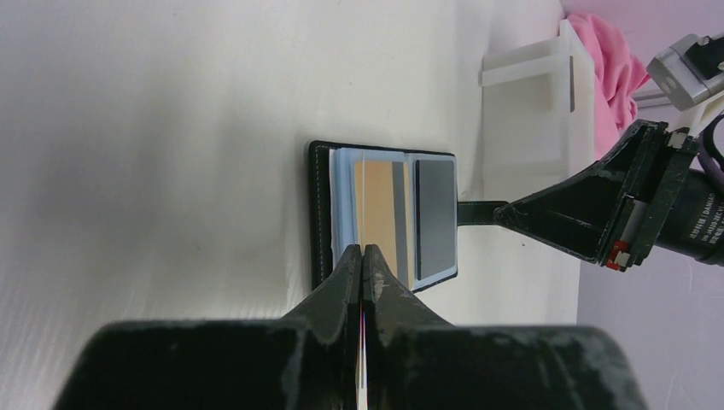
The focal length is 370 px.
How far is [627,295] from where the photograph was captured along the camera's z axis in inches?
27.71

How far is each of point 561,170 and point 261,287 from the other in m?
0.260

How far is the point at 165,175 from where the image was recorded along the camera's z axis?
0.467 feet

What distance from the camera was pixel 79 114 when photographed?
122 mm

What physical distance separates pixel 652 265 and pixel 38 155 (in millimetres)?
870

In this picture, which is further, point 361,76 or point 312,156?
point 361,76

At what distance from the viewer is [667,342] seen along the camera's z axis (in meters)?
0.650

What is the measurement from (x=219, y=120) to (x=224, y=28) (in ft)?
0.134

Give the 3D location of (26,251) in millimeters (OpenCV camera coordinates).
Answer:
(-105, 14, 112)

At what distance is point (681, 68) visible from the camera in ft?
0.770

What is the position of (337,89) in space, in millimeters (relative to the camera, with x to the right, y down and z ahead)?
(-17, -68, 214)

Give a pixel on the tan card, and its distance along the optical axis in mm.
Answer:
(376, 214), 219 mm

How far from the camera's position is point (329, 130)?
0.209 metres

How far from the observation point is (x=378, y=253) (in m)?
0.131

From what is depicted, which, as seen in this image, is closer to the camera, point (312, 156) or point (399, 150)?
point (312, 156)

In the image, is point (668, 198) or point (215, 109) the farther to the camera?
point (668, 198)

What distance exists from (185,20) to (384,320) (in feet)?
0.476

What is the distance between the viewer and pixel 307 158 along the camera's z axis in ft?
0.646
